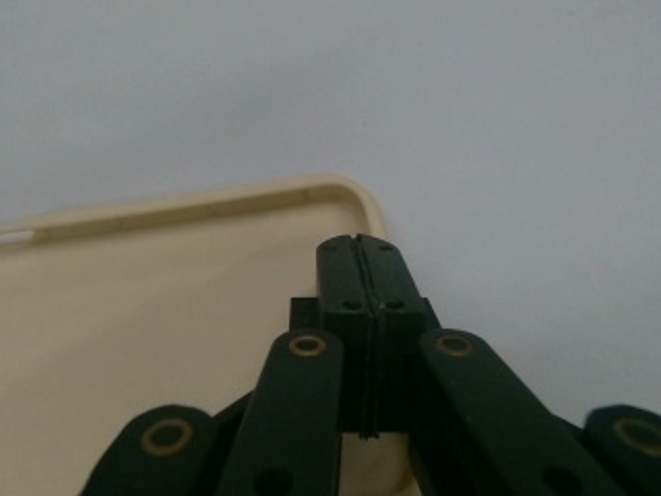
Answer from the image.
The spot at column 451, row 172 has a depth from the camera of 5 in.
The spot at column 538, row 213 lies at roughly 5 in from the camera.
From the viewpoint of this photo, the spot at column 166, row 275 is 5 in away.
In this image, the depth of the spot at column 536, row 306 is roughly 5 in.
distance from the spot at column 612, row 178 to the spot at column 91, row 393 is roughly 6 in
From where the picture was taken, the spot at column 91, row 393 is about 4 in away.
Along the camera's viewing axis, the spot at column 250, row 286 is 5 in out.
